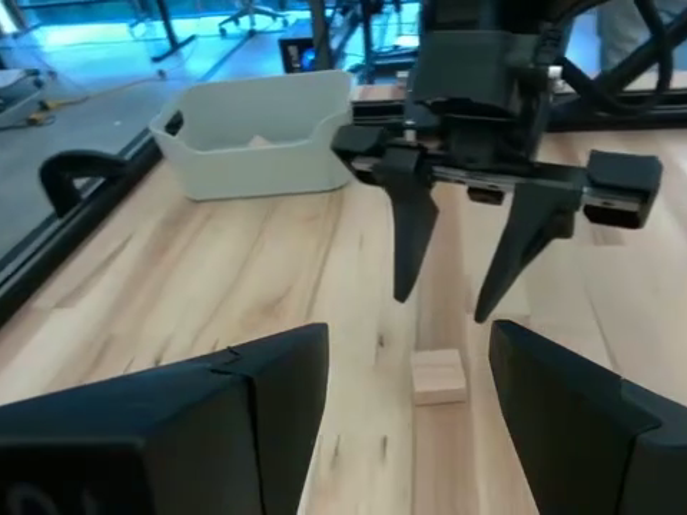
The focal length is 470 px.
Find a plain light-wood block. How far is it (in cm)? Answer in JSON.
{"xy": [438, 376], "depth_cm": 27.7}
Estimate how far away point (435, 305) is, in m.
0.343
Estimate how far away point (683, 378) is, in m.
0.278
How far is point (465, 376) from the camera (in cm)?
29.2
